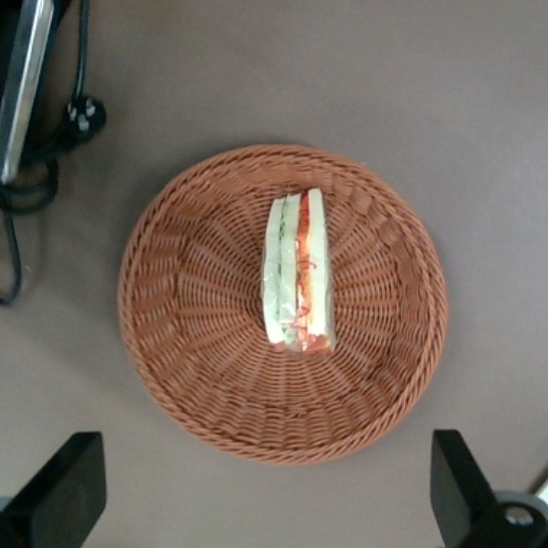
1. Distance from the jaw tips to the reddish-brown wicker basket at pixel <260, 404> along the approach axis (mm)? Roughly is fine.
Still 370 millimetres.
2. Give me the side offset to the reddish-brown wicker basket at pixel <260, 404>, measured from the fingertips. Answer in mm. Roughly is fine.
Approximately 65 millimetres left.
